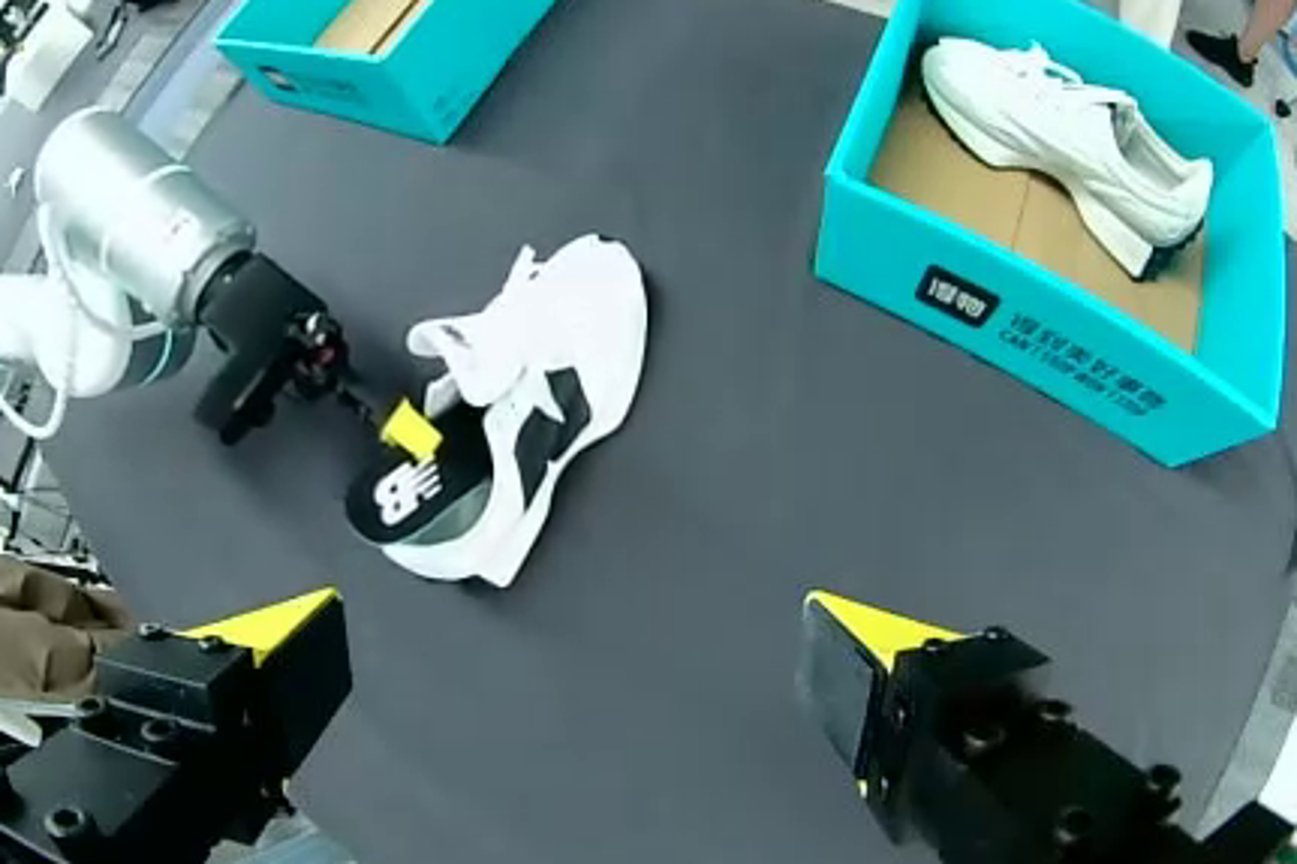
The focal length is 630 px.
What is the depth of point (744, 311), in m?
0.487
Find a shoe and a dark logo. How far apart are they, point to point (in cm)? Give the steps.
Shoe: pixel (540, 377), depth ≈ 44.8 cm
Dark logo: pixel (946, 293), depth ≈ 37.8 cm
Difference across the image ≈ 28.5 cm
Depth difference = 44.8 - 37.8 = 7.0 cm
Distance = √(difference across the image² + depth difference²) = √(28.5² + 7.0²) = 29.3 cm
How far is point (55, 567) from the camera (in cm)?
148.0
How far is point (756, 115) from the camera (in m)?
0.537
